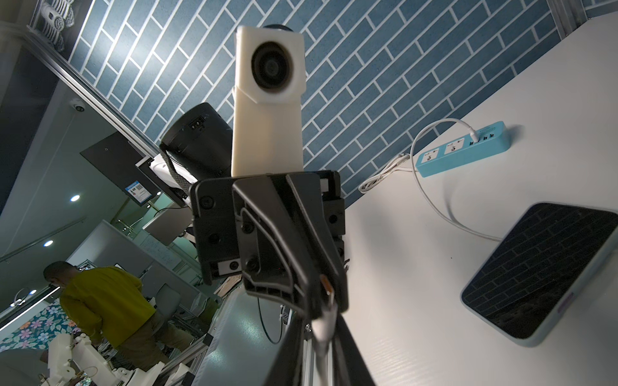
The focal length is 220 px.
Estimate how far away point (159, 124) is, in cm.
66.0
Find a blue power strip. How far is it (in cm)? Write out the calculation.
Position in the image: (460, 151)
Edges: (457, 138), (467, 163)
Size in pixels = √((467 - 457)² + (163 - 138)²) = 27 px
Real size ≈ 5.2 cm
Distance = focal length · real size / size in pixels = 220 · 5.2 / 27 = 42.4 cm
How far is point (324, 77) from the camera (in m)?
0.585
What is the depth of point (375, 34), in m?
0.537
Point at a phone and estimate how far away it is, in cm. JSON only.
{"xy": [529, 282], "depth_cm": 21.3}
